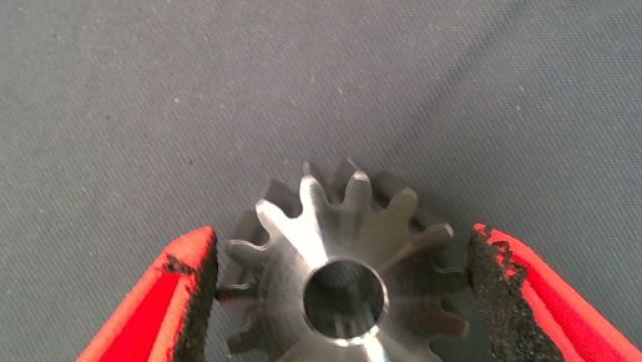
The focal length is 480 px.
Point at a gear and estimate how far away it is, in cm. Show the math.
Position in the image: (324, 316)
Edge pixels: (228, 245), (431, 338)
Span in pixels = √((431 - 228)² + (338 - 245)²) = 223 px
Physical span ≈ 4.0 cm
Distance from the camera = focal length · physical span / span in pixels = 480 · 4.0 / 223 = 8.6 cm
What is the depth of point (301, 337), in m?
0.084
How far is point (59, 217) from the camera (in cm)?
12.0
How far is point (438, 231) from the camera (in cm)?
8.5
